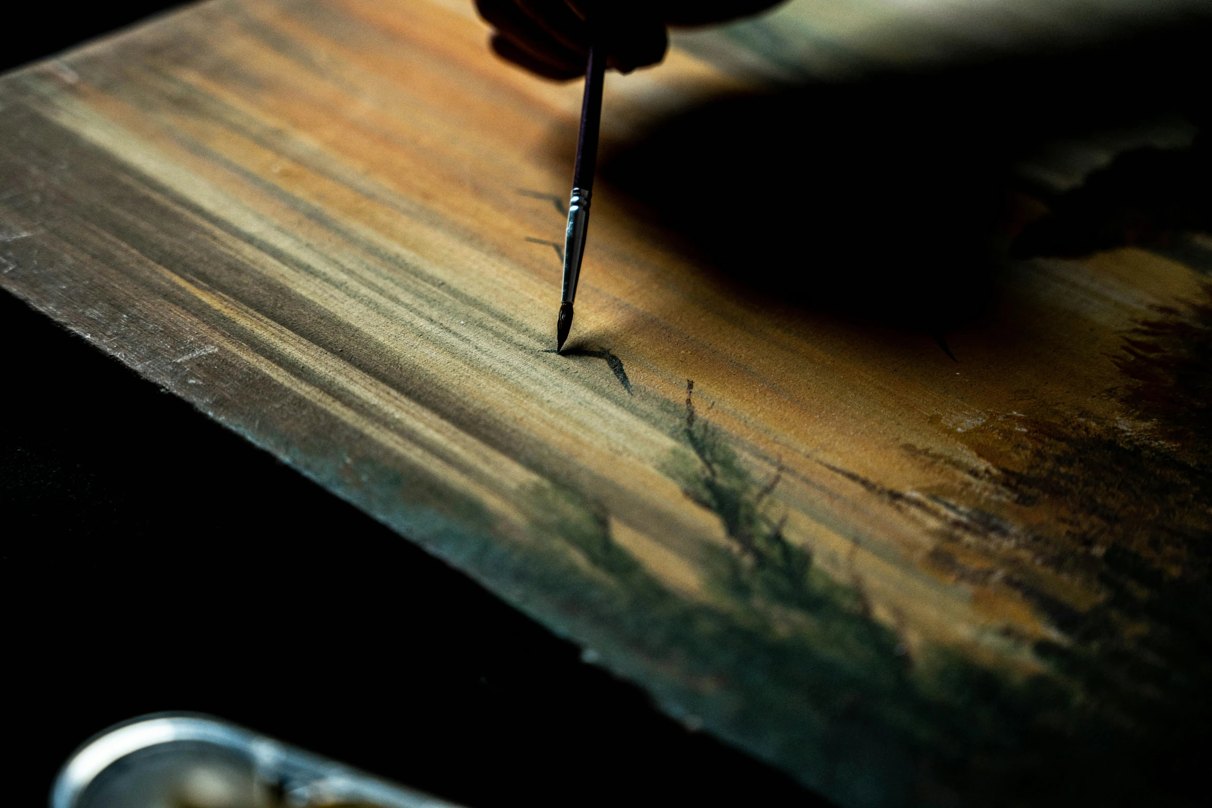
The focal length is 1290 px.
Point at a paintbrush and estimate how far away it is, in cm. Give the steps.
Pixel: (582, 188)
Opposite edges: (558, 350), (599, 45)
Size in the image = √((599 - 558)² + (350 - 45)²) = 308 px
True size ≈ 7.1 cm
Distance = focal length × true size / size in the image = 1290 × 7.1 / 308 = 29.7 cm
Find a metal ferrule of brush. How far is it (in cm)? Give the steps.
Pixel: (575, 241)
Opposite edges: (567, 302), (580, 189)
Size in the image = √((580 - 567)² + (302 - 189)²) = 114 px
True size ≈ 2.6 cm
Distance = focal length × true size / size in the image = 1290 × 2.6 / 114 = 29.4 cm
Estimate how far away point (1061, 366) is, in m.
0.303
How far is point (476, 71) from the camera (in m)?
0.384
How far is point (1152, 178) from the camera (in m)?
0.362
